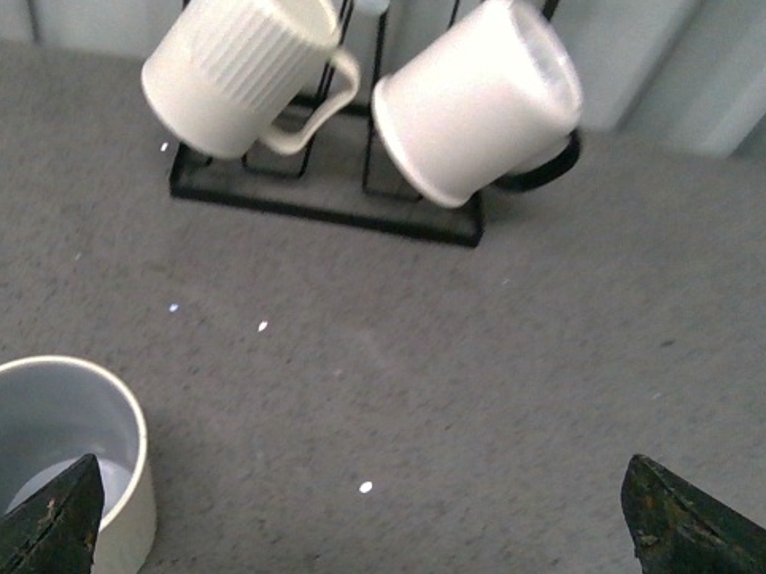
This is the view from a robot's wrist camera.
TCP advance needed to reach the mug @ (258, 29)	286 millimetres
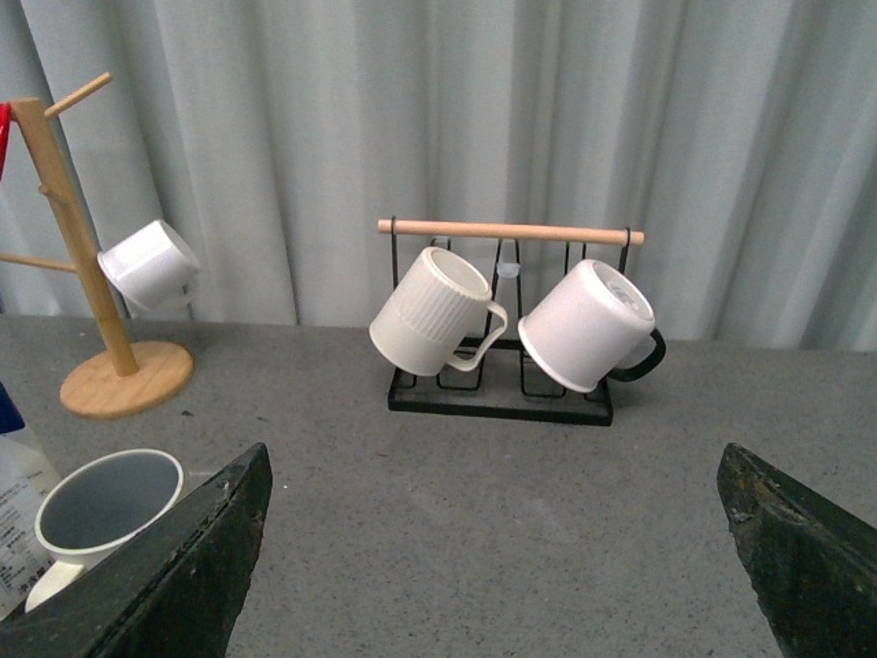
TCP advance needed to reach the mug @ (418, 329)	348 millimetres
